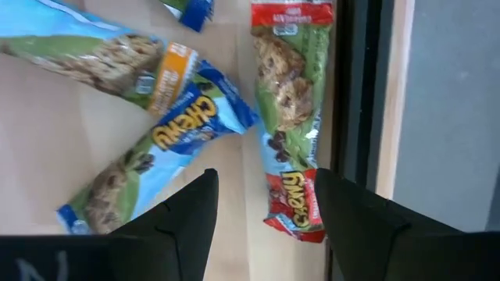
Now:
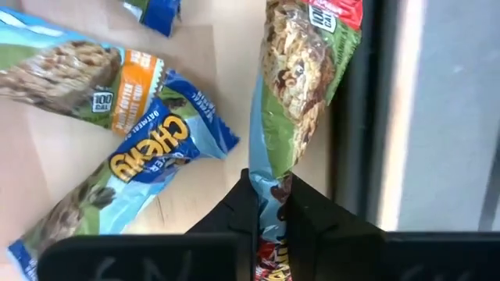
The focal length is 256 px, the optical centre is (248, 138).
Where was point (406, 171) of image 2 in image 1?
[401, 153]
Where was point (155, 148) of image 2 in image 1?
[189, 122]
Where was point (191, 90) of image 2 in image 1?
[218, 76]
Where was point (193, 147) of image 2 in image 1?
[220, 122]
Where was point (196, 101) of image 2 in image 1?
[222, 85]
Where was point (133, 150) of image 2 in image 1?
[171, 123]
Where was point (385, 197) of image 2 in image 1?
[381, 175]
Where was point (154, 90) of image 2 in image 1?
[187, 76]
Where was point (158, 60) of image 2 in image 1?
[192, 51]
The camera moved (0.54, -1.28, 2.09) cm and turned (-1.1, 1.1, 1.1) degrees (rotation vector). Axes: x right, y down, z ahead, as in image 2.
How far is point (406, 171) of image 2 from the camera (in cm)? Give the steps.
In image 1: (401, 153)
Lens distortion: small
With the camera's turn undone = (401, 153) rotated by (1.1, -1.1, -1.1) degrees = (394, 145)
Disparity in y = 145 - 171 = -26 px
Pixels from centre = 145 - 138 = 7 px
Depth = (focal length · move down - pixels from centre · move ahead) / disparity = (256 · (-1.28) - 7 · 2.09) / (-26) = (-327.68 - 14.63) / (-26) = -342.31 / (-26) = 13.2 cm
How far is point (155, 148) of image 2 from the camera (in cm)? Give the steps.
In image 1: (189, 122)
Lens distortion: small
With the camera's turn undone = (189, 122) rotated by (1.1, -1.1, -1.1) degrees = (183, 118)
Disparity in y = 118 - 148 = -30 px
Pixels from centre = 118 - 138 = -20 px
Depth = (focal length · move down - pixels from centre · move ahead) / disparity = (256 · (-1.28) - (-20) · 2.09) / (-30) = (-327.68 - (-41.8)) / (-30) = -285.88 / (-30) = 9.5 cm
